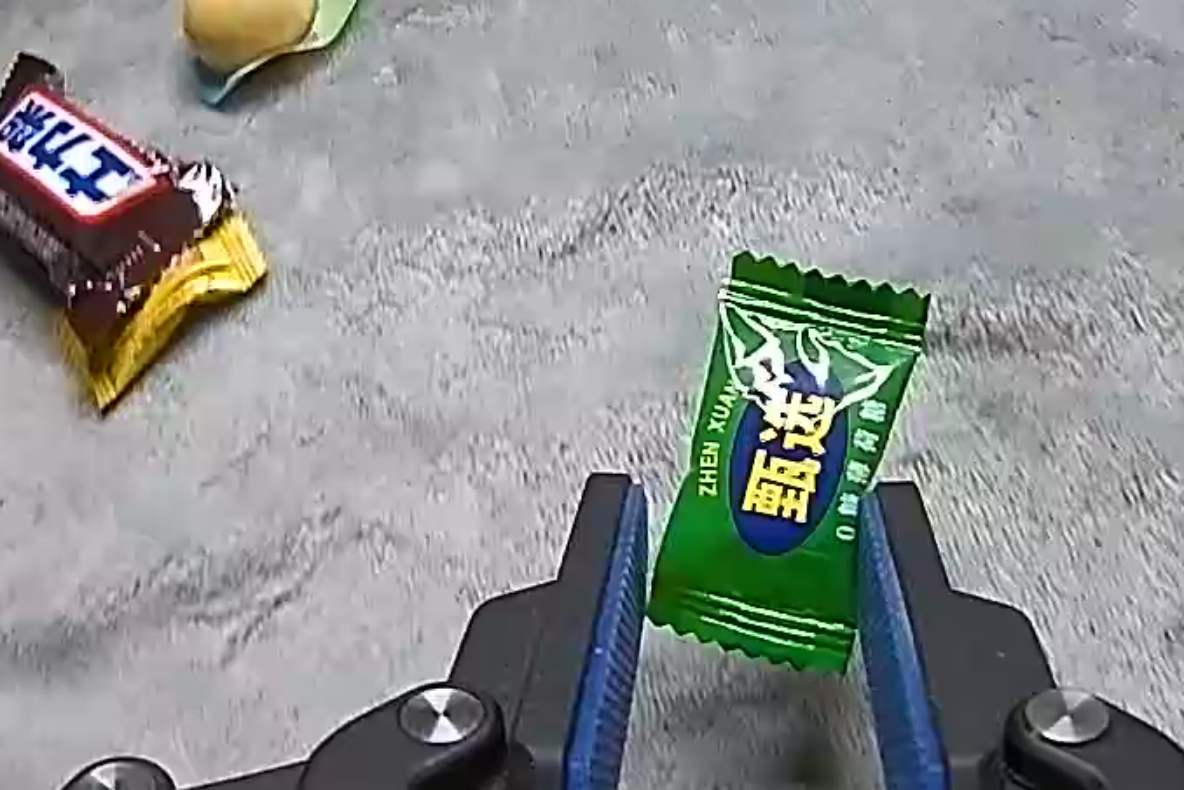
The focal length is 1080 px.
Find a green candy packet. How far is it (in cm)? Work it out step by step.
Position in the image: (814, 352)
Edge pixels: (743, 652), (831, 275)
Span in pixels = √((831 - 743)² + (652 - 275)²) = 387 px
True span ≈ 4.7 cm
Distance from the camera = focal length · true span / span in pixels = 1080 · 4.7 / 387 = 13.1 cm
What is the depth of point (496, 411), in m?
0.172
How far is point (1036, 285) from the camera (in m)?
0.171
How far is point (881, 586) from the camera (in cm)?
10.3
